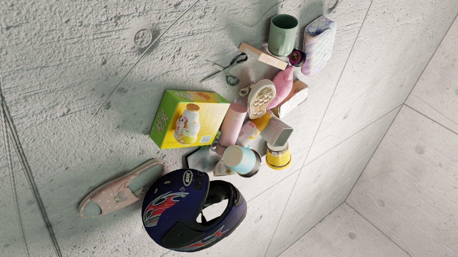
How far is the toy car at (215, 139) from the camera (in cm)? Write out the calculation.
Edges: (199, 148), (220, 131)
Physical size across the line of sight ≈ 9.0 cm
Size in pixels = √((220 - 199)² + (148 - 131)²) = 27 px
Focal length ≈ 330 px
Depth = focal length · physical size / size in pixels = 330 · 9.0 / 27 = 110.0 cm
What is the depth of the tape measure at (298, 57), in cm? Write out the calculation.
Edges: (296, 49), (296, 66)
Physical size across the line of sight ≈ 6.3 cm
Size in pixels = 66 - 49 = 17 px
Depth = focal length · physical size / size in pixels = 330 · 6.3 / 17 = 122.3 cm
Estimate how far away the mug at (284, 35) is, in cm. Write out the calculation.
Edges: (285, 14), (279, 56)
Physical size across the line of sight ≈ 13.1 cm
Size in pixels = √((285 - 279)² + (56 - 14)²) = 42 px
Depth = focal length · physical size / size in pixels = 330 · 13.1 / 42 = 102.9 cm
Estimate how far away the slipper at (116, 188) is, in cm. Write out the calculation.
Edges: (79, 214), (164, 169)
Physical size across the line of sight ≈ 28.4 cm
Size in pixels = √((164 - 79)² + (214 - 169)²) = 96 px
Depth = focal length · physical size / size in pixels = 330 · 28.4 / 96 = 97.6 cm
